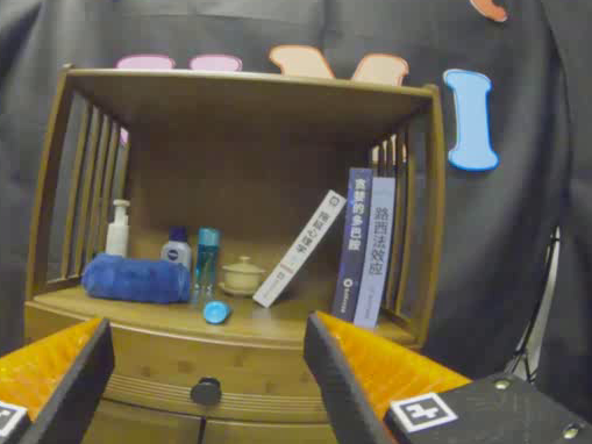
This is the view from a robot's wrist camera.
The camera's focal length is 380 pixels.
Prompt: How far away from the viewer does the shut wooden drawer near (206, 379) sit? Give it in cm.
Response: Approx. 42.0 cm.

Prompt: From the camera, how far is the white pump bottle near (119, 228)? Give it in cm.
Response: Approx. 68.5 cm.

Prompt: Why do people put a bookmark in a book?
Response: They use it to find the page where they stopped reading.

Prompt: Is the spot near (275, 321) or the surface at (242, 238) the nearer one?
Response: The spot near (275, 321).

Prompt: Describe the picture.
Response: An open gripper faces a wooden cabinet whose shelf holds a rolled towel, bottles, a small lidded pot and three books, with a dark curtain behind.

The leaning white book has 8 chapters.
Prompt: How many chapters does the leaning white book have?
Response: 8 chapters

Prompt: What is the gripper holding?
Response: Nothing, it is empty.

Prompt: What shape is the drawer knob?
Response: The drawer knob is round.

